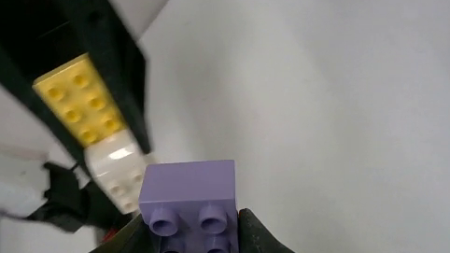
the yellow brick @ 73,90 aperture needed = 3 cm
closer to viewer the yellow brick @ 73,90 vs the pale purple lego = the pale purple lego
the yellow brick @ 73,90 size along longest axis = 5 cm
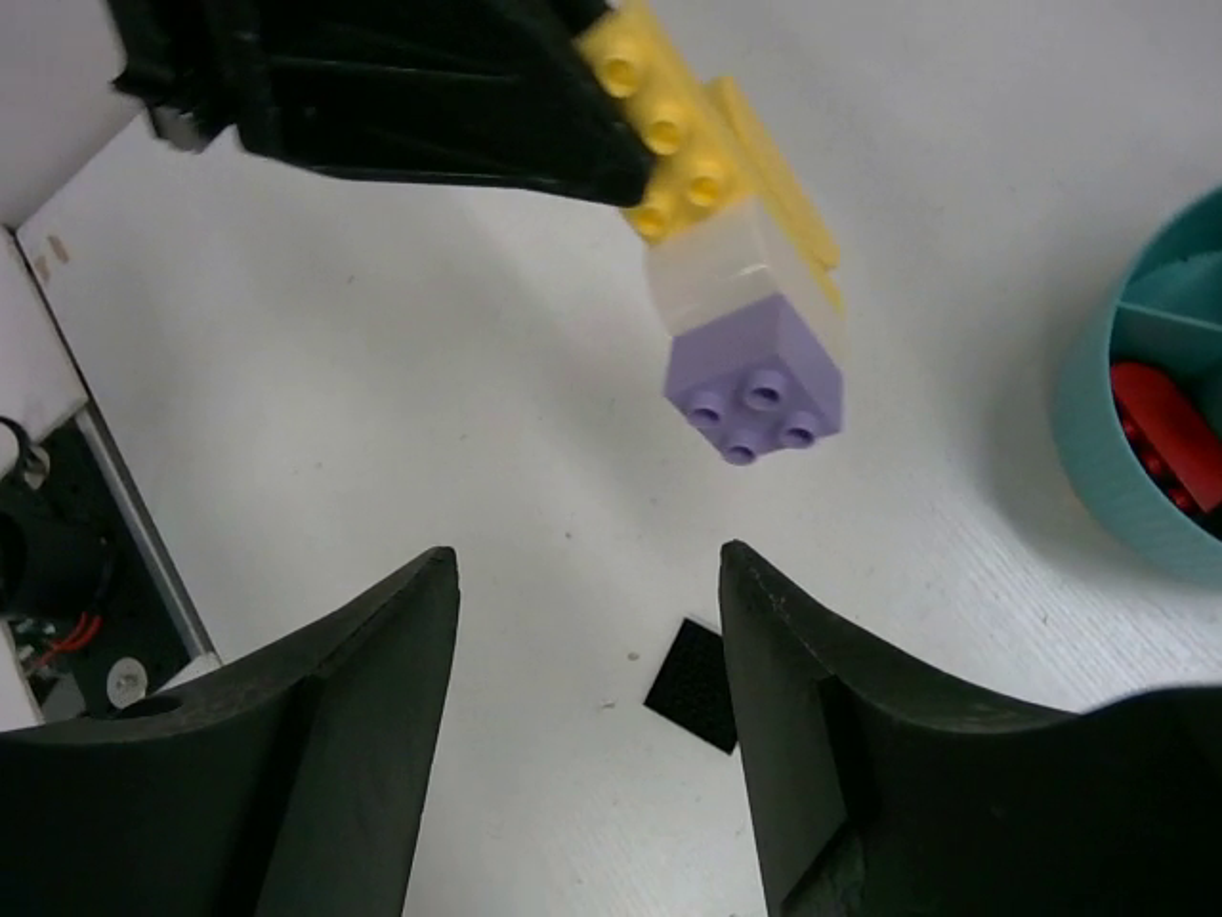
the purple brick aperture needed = 4 cm
